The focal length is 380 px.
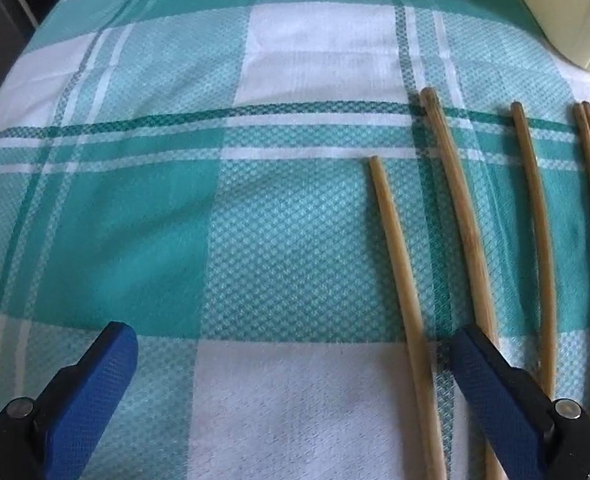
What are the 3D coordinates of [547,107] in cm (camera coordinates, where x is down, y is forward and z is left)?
(-6.4, 15.2, -12.6)

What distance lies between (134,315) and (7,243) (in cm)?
8.0

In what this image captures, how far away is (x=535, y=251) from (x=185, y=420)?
5.41 inches

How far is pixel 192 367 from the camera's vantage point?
0.383 ft

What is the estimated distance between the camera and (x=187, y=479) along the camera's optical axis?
0.334 feet

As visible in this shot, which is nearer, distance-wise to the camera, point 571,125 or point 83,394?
point 83,394

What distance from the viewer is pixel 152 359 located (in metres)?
0.12

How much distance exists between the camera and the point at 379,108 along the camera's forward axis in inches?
6.04

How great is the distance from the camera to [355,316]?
12.1 centimetres

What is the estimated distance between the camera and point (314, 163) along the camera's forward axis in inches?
5.69

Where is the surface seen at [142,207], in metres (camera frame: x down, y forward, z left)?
(-0.012, 0.142, 0.060)

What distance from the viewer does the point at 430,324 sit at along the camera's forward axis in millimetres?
118

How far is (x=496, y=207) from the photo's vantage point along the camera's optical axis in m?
0.13

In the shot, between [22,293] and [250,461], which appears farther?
[22,293]

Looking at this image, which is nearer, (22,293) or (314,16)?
(22,293)

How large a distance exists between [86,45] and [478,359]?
0.26 meters

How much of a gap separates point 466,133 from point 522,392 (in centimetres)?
11.1

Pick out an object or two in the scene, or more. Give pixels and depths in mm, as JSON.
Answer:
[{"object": "woven cloth", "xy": [196, 205], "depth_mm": 140}]
